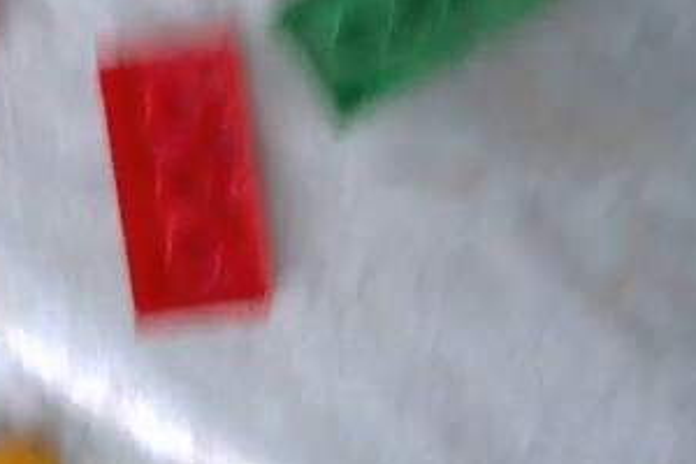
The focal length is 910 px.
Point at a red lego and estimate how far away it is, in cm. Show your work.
Location: (182, 179)
Edges: (166, 36), (209, 313)
Span in pixels = √((209 − 166)² + (313 − 36)²) = 280 px
Real span ≈ 6.4 cm
Depth = focal length × real span / span in pixels = 910 × 6.4 / 280 = 20.8 cm
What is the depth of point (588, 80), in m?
0.223
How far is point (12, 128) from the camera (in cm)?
22.8
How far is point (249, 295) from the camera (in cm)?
20.9
